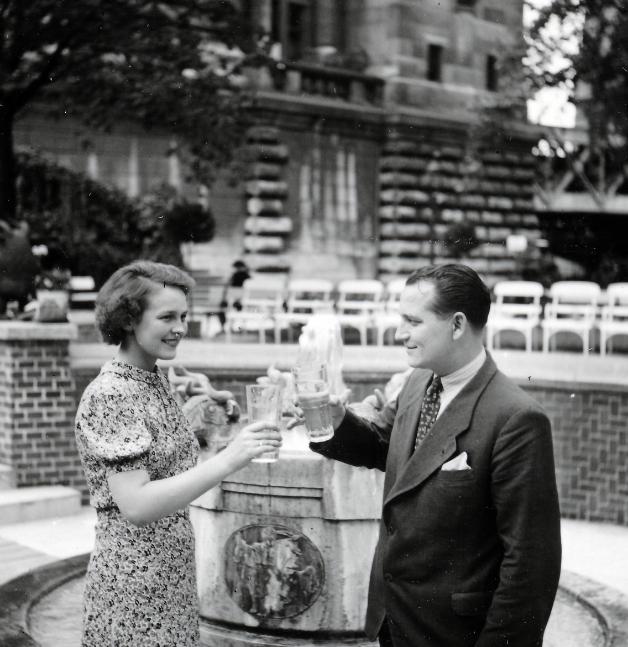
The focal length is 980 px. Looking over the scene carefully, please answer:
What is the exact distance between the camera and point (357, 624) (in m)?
3.91

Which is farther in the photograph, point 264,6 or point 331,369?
point 264,6

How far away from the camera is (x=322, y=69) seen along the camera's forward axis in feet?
59.7

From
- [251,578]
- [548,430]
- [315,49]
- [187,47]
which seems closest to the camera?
[548,430]

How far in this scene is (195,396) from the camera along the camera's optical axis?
4.38 meters

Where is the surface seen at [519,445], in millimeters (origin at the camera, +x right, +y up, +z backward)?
(473, -280, -2257)

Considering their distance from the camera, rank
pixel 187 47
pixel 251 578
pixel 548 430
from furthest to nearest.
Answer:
pixel 187 47 > pixel 251 578 > pixel 548 430

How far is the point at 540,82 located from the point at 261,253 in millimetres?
6844

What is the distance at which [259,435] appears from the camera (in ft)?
7.61

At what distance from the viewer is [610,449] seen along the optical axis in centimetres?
782

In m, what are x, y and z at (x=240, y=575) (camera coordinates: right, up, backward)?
(-0.30, -1.02, -3.95)

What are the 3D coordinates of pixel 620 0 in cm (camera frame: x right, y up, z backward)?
(353, 372, -1142)

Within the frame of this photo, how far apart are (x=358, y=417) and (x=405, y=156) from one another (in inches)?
697

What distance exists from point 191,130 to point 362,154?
193 inches

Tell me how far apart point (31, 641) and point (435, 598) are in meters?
1.91

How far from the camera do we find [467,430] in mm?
2362

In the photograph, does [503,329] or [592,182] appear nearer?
[503,329]

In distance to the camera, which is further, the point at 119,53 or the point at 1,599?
the point at 119,53

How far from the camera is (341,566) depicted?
391cm

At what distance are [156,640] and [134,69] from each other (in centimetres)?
1299

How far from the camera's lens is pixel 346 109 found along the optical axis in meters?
19.4

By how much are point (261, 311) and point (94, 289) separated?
3.17 m

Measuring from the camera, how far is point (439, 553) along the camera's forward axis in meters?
2.36
